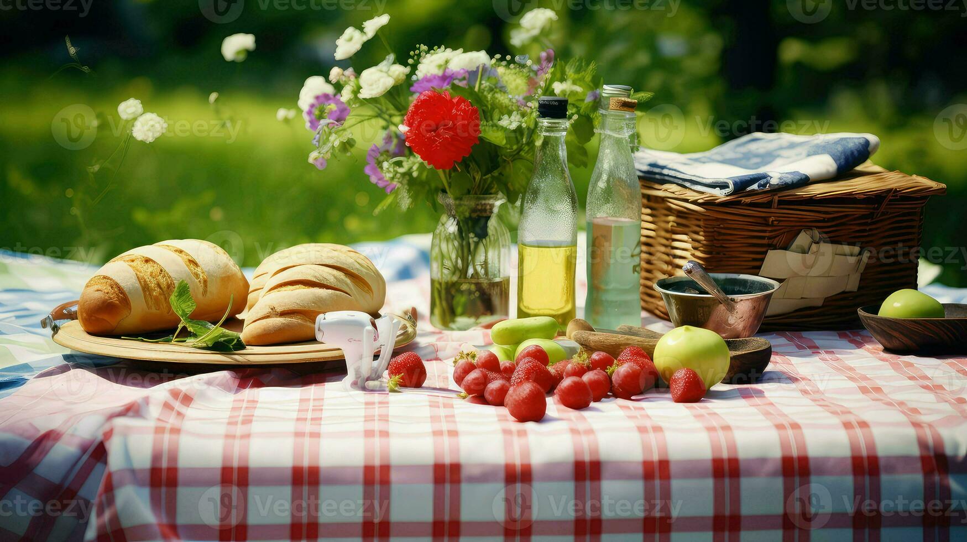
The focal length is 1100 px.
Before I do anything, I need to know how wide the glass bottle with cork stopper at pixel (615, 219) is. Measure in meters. about 0.06 meters
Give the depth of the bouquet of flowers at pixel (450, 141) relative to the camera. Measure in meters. about 1.22 meters
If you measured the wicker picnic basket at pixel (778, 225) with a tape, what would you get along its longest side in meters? about 0.33 meters
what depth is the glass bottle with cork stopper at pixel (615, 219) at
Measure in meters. about 1.28 meters
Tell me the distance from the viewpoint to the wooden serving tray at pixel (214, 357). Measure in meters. about 1.14 meters
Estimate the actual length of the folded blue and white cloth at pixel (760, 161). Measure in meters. about 0.31 meters
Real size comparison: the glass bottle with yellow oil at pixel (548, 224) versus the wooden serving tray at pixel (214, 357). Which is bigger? the wooden serving tray
